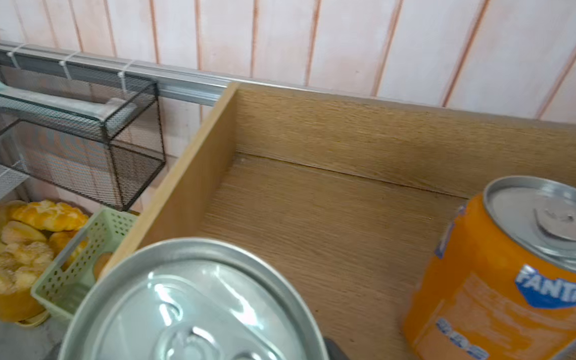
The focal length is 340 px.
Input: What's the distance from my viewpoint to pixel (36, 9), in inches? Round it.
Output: 17 inches.
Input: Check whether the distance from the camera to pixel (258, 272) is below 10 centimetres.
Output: Yep.
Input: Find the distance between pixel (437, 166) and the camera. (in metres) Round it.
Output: 0.37 metres.
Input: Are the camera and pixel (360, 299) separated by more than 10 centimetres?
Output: Yep.
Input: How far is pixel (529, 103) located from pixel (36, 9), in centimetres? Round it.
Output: 63 centimetres.
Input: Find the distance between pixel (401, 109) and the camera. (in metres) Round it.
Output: 0.35 metres.
